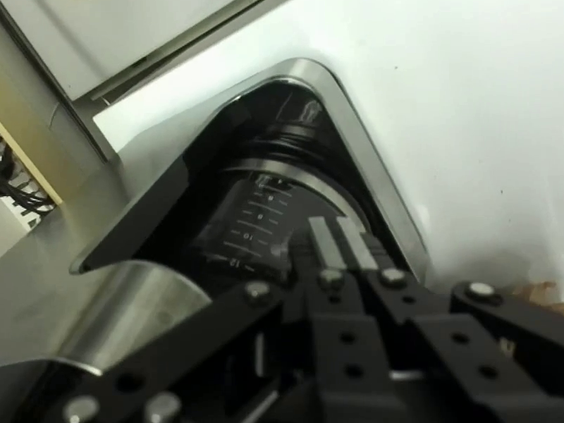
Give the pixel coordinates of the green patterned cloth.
I don't see a green patterned cloth.
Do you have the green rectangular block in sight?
No
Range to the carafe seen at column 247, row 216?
~0.293 m
